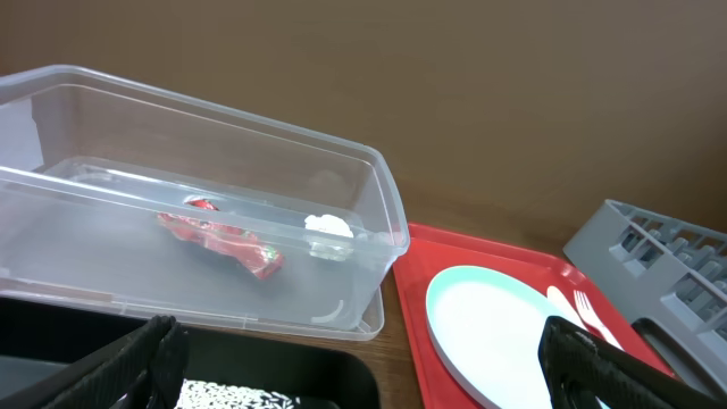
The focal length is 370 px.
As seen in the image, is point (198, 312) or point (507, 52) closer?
point (198, 312)

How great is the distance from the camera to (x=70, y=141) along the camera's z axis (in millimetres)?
355

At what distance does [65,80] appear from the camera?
12.83 inches

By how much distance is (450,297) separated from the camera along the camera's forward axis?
38.4 cm

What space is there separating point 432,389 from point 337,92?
0.426 m

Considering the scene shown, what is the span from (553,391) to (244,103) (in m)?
0.557

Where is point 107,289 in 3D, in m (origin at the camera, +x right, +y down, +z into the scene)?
(-0.179, 0.058, 0.253)

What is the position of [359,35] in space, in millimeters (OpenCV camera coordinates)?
(-7, -241, 521)

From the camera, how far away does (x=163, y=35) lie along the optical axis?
499 millimetres

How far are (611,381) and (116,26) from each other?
2.062ft

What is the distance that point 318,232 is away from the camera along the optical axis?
23.7 cm

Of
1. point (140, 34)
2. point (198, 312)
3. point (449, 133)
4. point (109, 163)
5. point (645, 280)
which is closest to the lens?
point (198, 312)

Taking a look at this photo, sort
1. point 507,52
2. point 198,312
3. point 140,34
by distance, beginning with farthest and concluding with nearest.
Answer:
1. point 507,52
2. point 140,34
3. point 198,312

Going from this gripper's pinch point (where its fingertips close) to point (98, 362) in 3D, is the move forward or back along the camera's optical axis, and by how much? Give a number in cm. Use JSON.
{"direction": "back", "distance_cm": 2.8}

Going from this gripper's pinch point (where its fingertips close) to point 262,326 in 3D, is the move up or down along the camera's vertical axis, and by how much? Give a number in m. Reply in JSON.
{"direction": "down", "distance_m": 0.060}

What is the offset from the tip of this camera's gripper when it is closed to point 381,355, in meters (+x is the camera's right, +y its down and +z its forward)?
(0.015, 0.090, 0.210)

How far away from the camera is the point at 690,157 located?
2.218ft

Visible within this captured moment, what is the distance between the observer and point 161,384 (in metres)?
0.085

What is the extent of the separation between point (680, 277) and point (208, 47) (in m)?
0.664

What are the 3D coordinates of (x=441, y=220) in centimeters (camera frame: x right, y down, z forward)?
(11.3, 2.2, 54.3)

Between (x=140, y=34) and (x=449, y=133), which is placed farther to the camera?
(x=449, y=133)

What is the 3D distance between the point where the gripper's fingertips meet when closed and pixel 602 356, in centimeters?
5.3

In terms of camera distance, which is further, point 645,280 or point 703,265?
point 703,265

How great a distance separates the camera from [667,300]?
0.428 metres

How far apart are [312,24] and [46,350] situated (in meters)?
0.461

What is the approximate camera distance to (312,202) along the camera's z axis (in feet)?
1.406

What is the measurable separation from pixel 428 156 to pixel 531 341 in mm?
343
